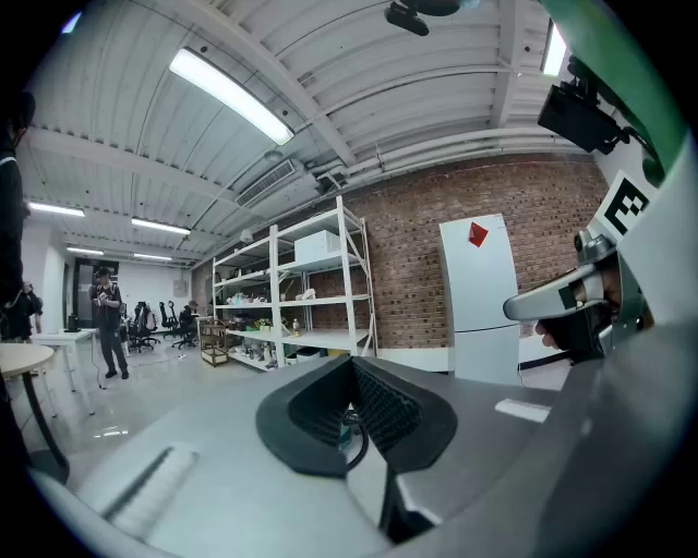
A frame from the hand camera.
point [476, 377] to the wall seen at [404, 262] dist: 134 centimeters
